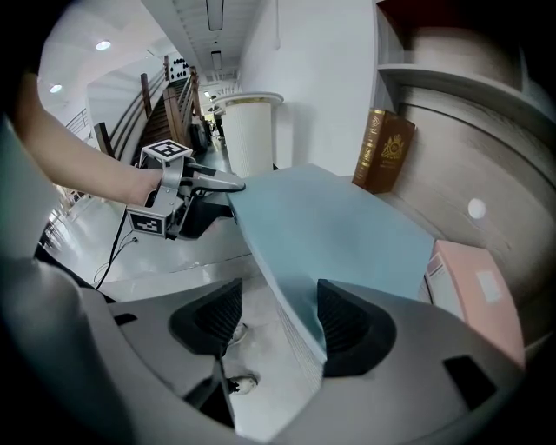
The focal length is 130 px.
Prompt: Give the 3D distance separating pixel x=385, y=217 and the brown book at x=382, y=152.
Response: ~219 mm

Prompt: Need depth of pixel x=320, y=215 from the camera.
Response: ~147 mm

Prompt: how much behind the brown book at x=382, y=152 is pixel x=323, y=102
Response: ~281 mm

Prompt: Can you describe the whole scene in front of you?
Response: You are looking at a light blue flat surface beside grey shelving, where a brown book with gold decoration stands upright and a pink box-like item sits to the right. On the left, a bare arm extends towards a gripper device carrying black-and-white square markers. Behind it, a bright white indoor space stretches away, with a staircase and ceiling lights.

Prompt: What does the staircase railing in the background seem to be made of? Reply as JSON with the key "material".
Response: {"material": "wood"}

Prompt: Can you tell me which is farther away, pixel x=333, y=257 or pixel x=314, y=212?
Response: Pixel x=314, y=212

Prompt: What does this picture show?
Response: It shows a wide-angle view past your gripper's dark jaws of a light blue panel by a shelving unit, with another person's arm and a hand-held gripper device reaching in from the left.

